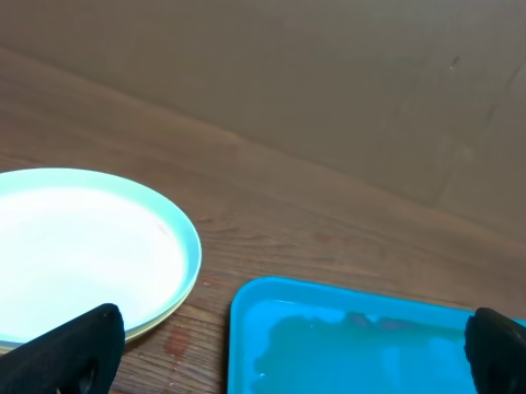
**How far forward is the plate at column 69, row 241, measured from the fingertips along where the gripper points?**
For the fingertips to be even with the plate at column 69, row 241, the arm must advance 0.172 metres.

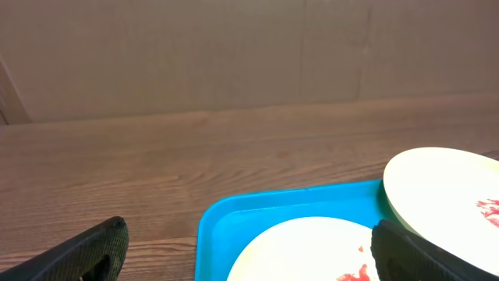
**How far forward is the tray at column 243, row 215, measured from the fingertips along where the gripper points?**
For the fingertips to be even with the tray at column 243, row 215, the arm must advance 0.177 metres.

